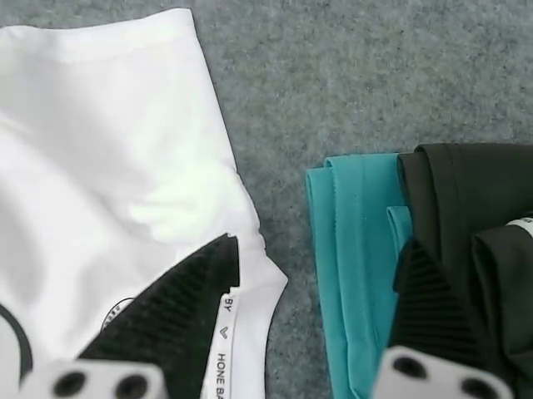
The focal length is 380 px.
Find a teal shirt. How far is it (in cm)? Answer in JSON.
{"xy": [353, 248], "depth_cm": 18.1}
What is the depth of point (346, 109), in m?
0.198
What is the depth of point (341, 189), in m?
0.182
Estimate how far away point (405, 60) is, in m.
0.205
